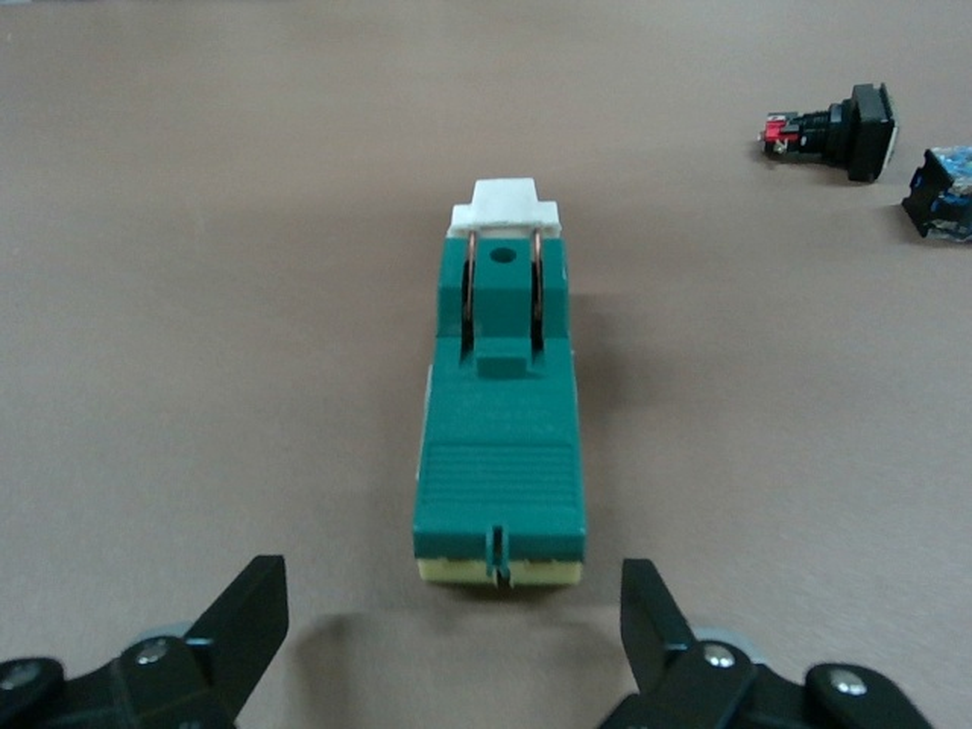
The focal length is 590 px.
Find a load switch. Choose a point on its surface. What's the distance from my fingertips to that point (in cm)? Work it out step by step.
Where the fingertips would meet: at (453, 593), depth ≈ 16.4 cm
Load switch: at (500, 427), depth ≈ 16.4 cm
Ahead = object depth − fingertip depth = 16.4 − 16.4 = 0.0 cm
Right of the fingertips ≈ 1.3 cm
Down from the fingertips ≈ -4.7 cm
Total distance = √(ahead² + right² + down²) = √(0.0² + 1.3² + (-4.7)²) = 4.9 cm
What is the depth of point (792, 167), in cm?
32.8
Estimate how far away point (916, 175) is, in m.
0.29
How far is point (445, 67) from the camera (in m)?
0.45
